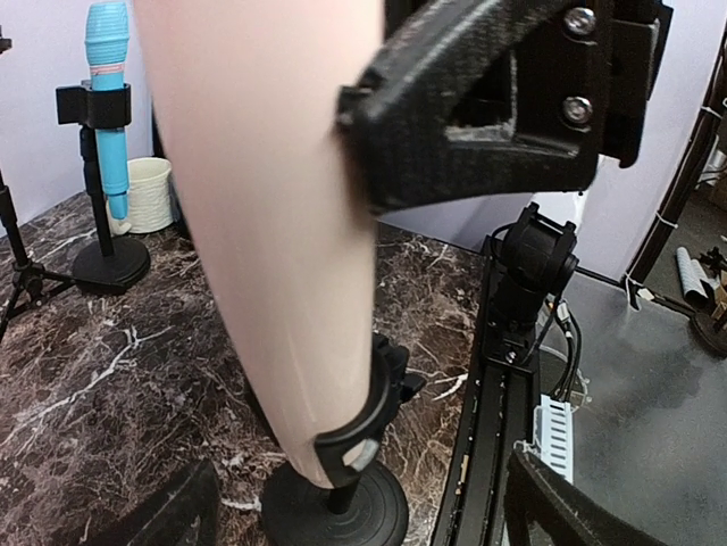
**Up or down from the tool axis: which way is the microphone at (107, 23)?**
It's up in the gripper's frame.

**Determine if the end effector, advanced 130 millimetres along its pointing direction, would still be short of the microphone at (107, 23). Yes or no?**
yes

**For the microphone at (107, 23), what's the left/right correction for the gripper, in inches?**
Should be 8.9 inches to the left.

